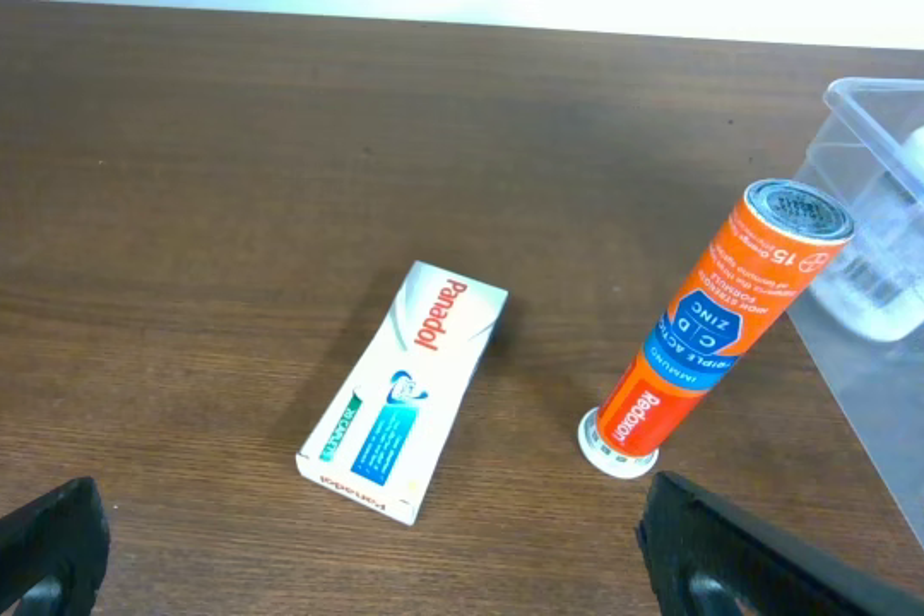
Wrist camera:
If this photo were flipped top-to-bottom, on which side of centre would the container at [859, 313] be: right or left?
right
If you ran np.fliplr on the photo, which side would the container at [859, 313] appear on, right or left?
left
